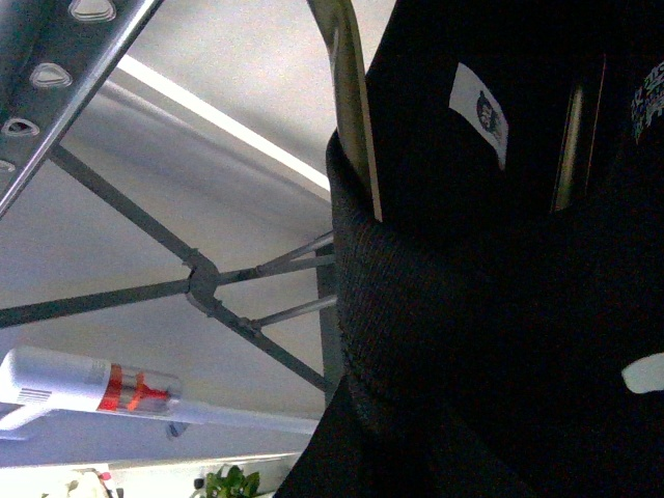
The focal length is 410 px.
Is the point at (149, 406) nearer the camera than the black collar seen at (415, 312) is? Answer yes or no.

no

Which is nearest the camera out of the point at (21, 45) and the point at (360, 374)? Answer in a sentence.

Between the point at (21, 45) and the point at (360, 374), the one more in the foreground is the point at (360, 374).

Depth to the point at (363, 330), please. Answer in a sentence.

The distance between the lens and the point at (363, 330) is 6.6 centimeters.

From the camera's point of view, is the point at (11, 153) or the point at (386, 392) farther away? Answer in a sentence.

Measured from the camera, the farther of the point at (386, 392) and the point at (11, 153) is the point at (11, 153).

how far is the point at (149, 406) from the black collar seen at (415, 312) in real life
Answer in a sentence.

The real-world distance between the black collar seen at (415, 312) and the point at (149, 406) is approximately 88.8 centimeters.

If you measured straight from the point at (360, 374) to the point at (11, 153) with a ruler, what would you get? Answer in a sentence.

From the point at (360, 374) to the point at (11, 153) it is 30.5 centimeters.

